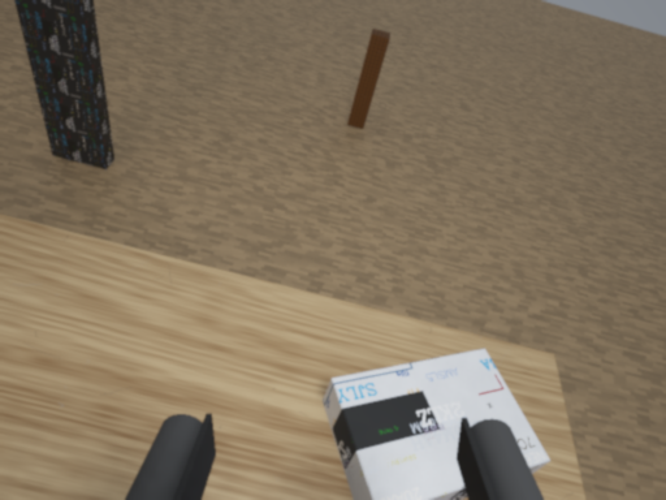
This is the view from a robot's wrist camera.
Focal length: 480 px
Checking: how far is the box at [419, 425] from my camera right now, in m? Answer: 0.289 m
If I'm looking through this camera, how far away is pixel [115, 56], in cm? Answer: 193.9 cm
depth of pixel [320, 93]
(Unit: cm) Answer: 209.1 cm
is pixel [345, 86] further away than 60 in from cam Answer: Yes
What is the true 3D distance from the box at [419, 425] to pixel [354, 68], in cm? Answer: 226.9 cm
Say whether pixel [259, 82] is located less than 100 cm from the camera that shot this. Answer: No
